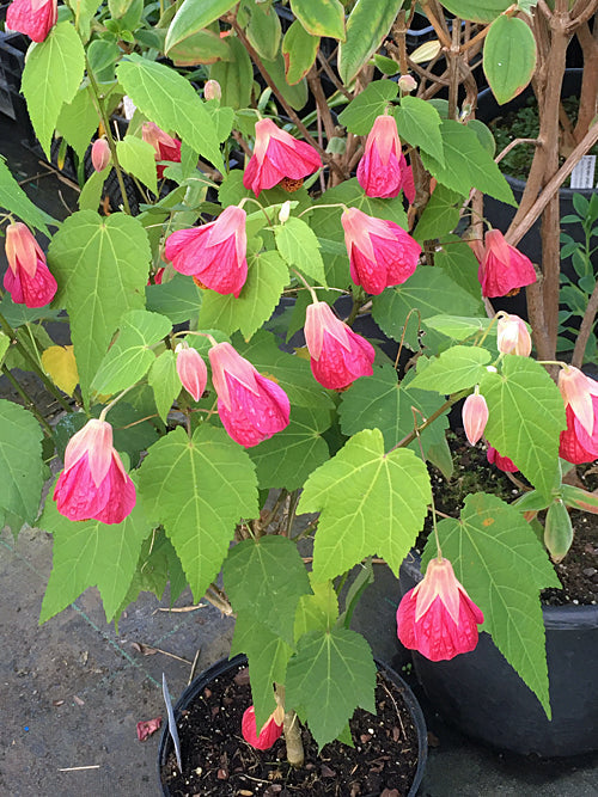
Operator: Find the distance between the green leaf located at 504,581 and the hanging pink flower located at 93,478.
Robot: 24.0 cm
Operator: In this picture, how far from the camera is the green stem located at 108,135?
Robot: 75.5 cm
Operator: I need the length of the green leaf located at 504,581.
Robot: 13.1 cm
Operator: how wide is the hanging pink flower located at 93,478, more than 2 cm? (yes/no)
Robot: Yes
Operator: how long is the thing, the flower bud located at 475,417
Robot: 2.7 cm
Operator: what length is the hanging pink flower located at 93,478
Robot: 5.1 cm
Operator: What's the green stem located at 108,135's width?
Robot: 0.3 cm
